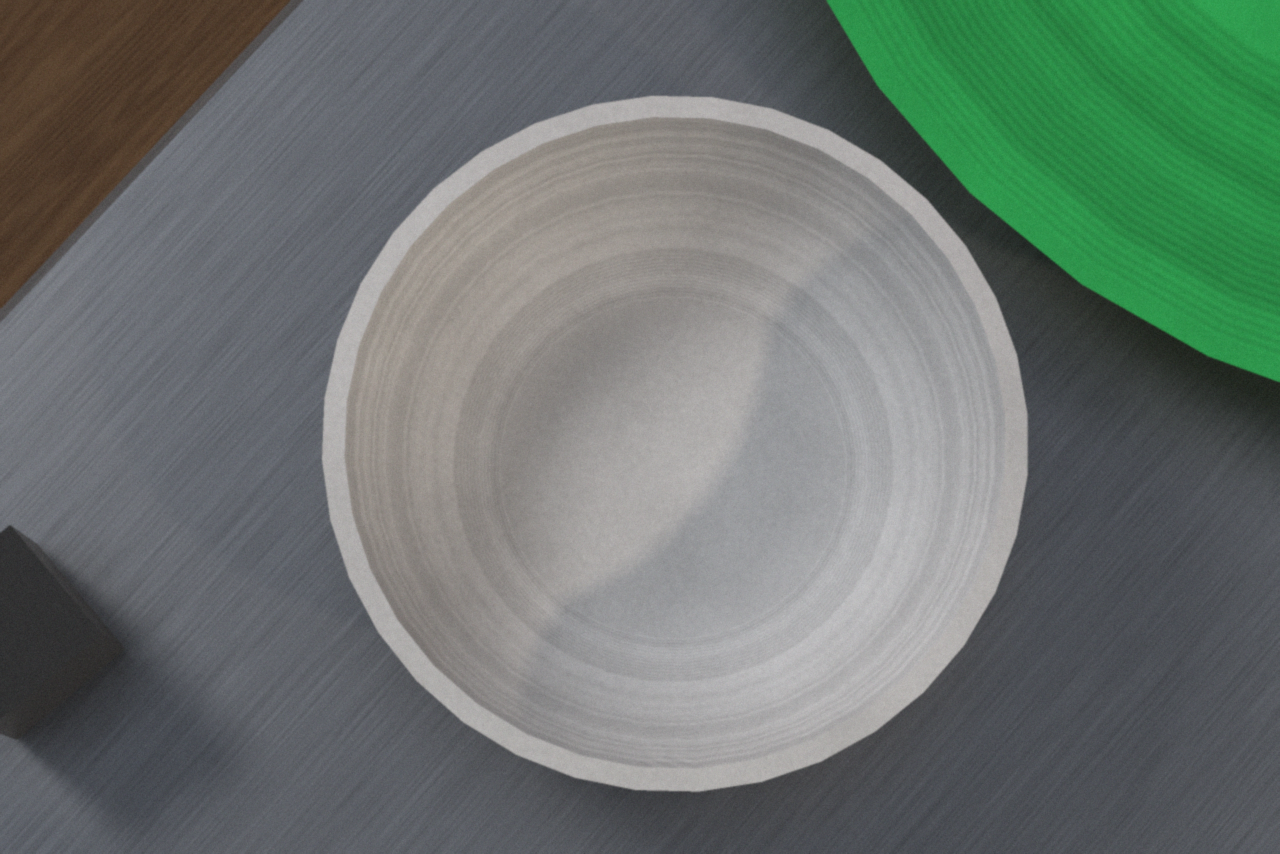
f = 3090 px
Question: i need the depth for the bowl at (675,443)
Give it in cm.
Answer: 43.8

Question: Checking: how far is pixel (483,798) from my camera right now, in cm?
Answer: 43.3

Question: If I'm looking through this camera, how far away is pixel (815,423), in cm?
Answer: 43.8

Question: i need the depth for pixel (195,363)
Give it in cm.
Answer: 44.4

